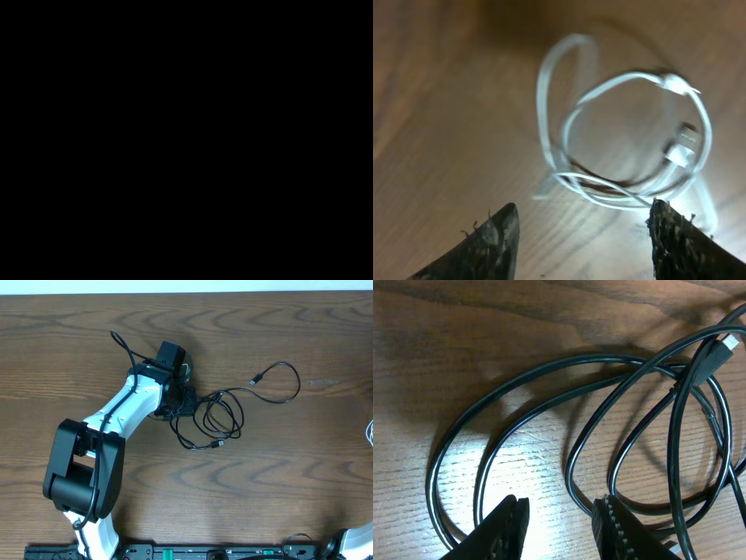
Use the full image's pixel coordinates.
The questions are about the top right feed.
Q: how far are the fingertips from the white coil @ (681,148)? Around 11.9 cm.
